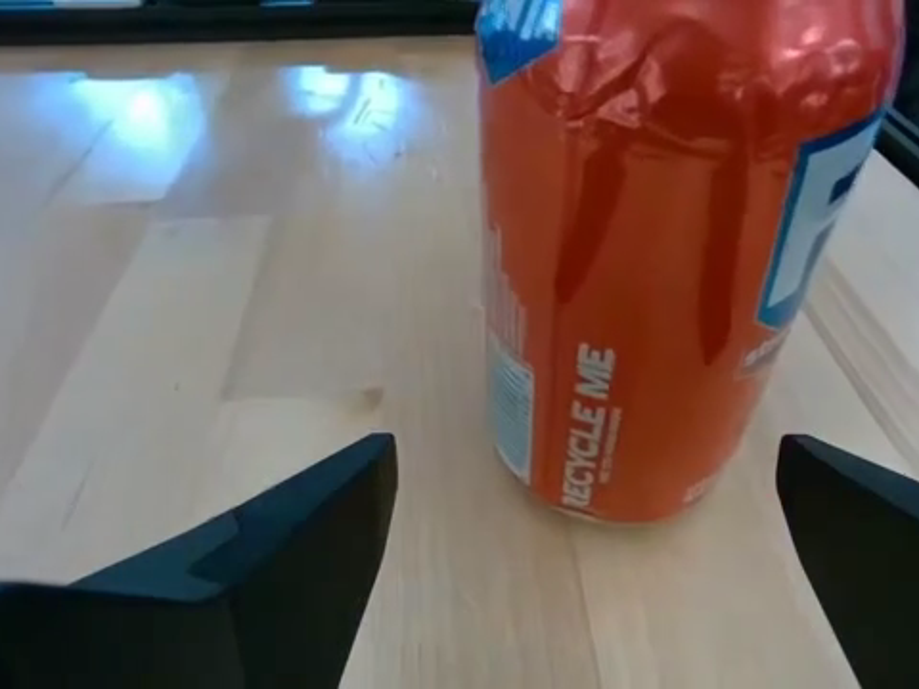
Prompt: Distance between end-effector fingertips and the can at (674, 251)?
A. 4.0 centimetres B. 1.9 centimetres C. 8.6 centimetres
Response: A

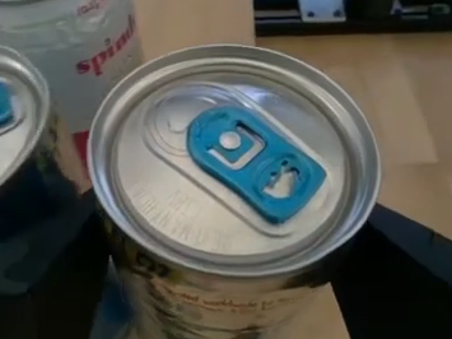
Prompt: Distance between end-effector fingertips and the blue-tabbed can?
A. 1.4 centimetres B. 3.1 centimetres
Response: B

